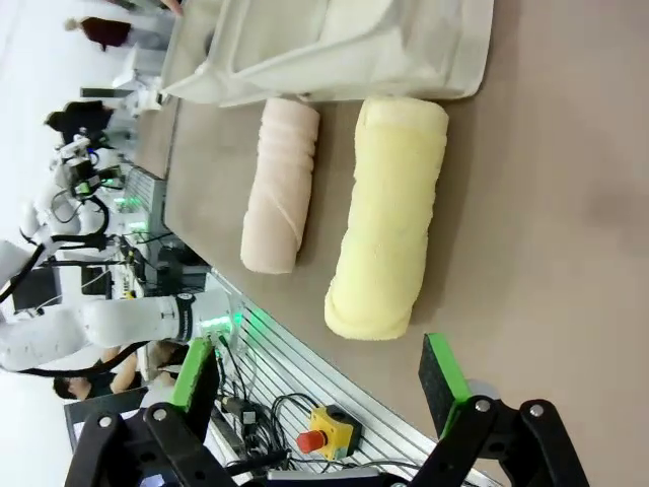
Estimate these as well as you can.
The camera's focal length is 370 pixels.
Query: Point (171, 315) from the yellow towel seen at (390, 233), distance, in centimeters? A rough figure will do.
Result: 73
Query: please estimate depth for the yellow towel seen at (390, 233)
Report lengths in centimeters. A rough figure will do.
Result: 30
Query: Checking: how far is point (514, 54) from my camera right now, in centimeters? A rough figure will do.
Result: 26
Query: From the camera, how far is point (23, 296), in centimeters? A rough figure will do.
Result: 201
Query: Let me know the depth of point (171, 315). Report lengths in centimeters. A rough figure will do.
Result: 85
